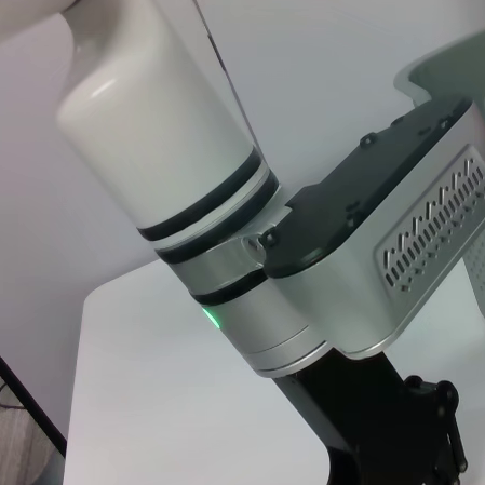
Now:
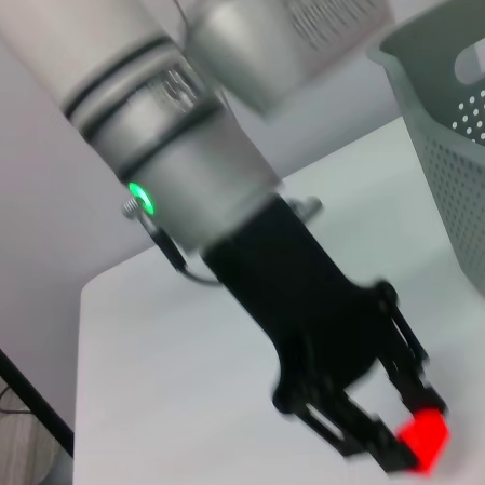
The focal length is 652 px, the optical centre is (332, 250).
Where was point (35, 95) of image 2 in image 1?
[49, 98]
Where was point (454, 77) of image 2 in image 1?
[484, 111]
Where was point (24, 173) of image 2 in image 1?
[33, 177]
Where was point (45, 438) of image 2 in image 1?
[41, 436]
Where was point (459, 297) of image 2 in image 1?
[476, 341]
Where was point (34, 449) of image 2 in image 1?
[29, 447]
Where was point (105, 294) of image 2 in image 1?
[108, 305]
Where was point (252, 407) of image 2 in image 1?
[251, 444]
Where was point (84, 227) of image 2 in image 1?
[92, 234]
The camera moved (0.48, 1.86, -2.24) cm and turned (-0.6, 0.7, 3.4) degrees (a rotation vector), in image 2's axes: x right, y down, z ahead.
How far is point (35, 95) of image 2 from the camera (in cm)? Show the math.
Same point in image 1: (49, 98)
Lens distortion: small
Corrected for the turn = (49, 98) rotated by (0.6, -0.7, -3.4) degrees = (30, 107)
Parallax in y = 107 - 95 = 12 px
Pixels from centre = 107 - 250 = -143 px
Depth = (focal length * move down - pixels from centre * move ahead) / parallax = (652 * 1.86 - (-143) * (-2.24)) / 12 = (1212.72 - 320.32) / 12 = 892.4 / 12 = 74.4 cm
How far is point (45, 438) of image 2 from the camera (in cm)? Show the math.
Same point in image 1: (41, 436)
Lens distortion: small
Corrected for the turn = (41, 436) rotated by (0.6, -0.7, -3.4) degrees = (44, 447)
Parallax in y = 447 - 438 = 9 px, too small to triangulate
Depth ≈ 187.9 cm
